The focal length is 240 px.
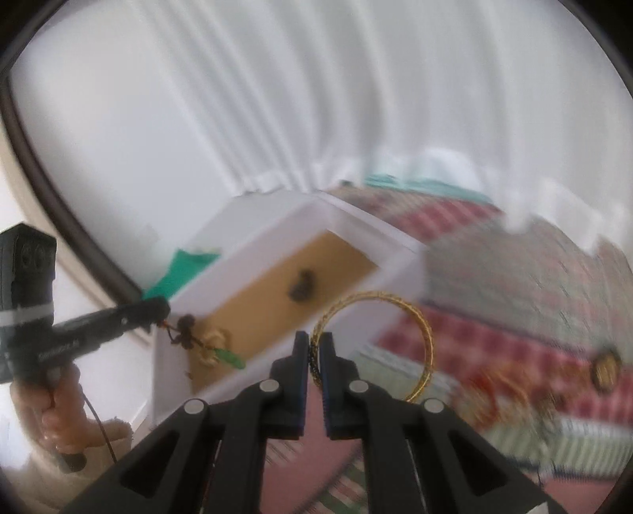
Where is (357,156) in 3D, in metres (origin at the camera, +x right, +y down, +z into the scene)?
(0.119, -0.308, 0.582)

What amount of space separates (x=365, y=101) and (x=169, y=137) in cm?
86.5

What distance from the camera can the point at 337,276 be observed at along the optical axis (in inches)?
17.87

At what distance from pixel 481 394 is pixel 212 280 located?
535 mm

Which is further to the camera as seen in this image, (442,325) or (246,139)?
(246,139)

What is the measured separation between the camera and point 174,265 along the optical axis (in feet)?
2.52

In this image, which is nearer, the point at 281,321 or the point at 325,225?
the point at 281,321

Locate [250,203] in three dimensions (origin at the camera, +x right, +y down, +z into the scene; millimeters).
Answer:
(-266, -299, 986)

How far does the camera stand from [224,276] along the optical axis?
0.52 metres

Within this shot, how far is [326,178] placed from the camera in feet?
2.23

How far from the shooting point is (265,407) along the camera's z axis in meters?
0.07

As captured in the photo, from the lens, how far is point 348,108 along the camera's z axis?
472mm

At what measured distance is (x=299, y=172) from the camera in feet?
2.44

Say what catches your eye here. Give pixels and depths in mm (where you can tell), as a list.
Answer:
- patchwork bed cover (514, 285): 276 mm
- green leaf (229, 358): 420 mm
- gold bangle (425, 336)

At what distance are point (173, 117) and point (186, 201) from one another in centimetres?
41.9

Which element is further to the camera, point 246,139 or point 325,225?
point 246,139

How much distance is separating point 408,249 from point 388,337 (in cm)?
12.9

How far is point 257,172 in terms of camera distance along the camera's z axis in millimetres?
905
